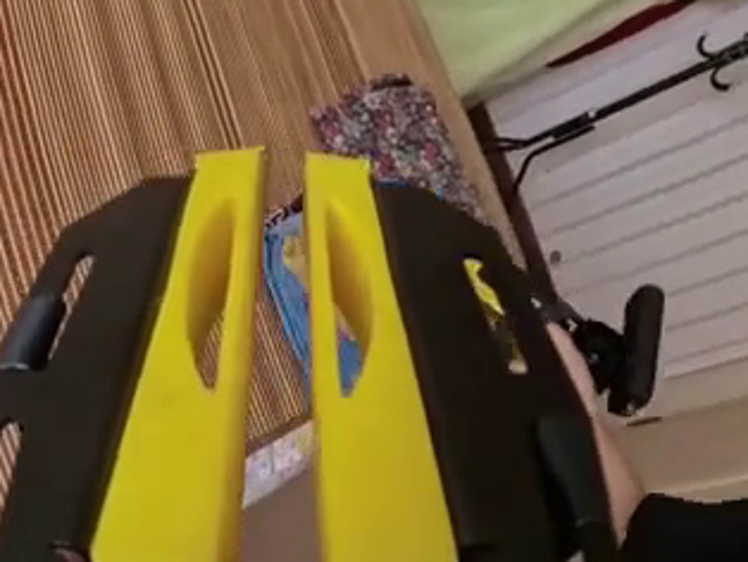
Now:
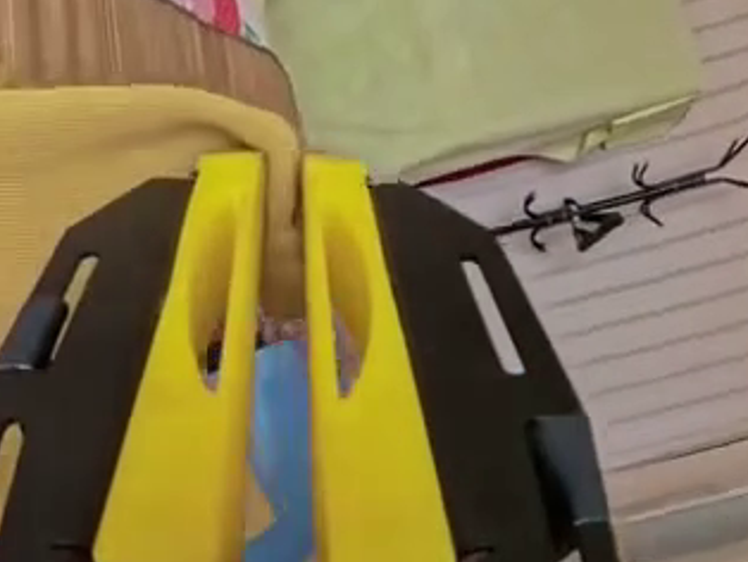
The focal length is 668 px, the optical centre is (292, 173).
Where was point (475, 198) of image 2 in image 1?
[644, 54]
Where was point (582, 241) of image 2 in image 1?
out of view
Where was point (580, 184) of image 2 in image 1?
out of view
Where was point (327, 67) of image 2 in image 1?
out of view
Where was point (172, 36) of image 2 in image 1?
out of view
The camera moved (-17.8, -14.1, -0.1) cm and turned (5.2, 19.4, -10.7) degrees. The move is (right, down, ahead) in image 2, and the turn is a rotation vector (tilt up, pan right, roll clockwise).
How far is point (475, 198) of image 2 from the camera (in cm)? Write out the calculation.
In image 1: (644, 54)
Lens distortion: too large to triangulate
Depth by eye ~ 241.7 cm
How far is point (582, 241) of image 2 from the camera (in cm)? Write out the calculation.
In image 1: out of view, so can't triangulate
Depth by eye ~ 229.6 cm
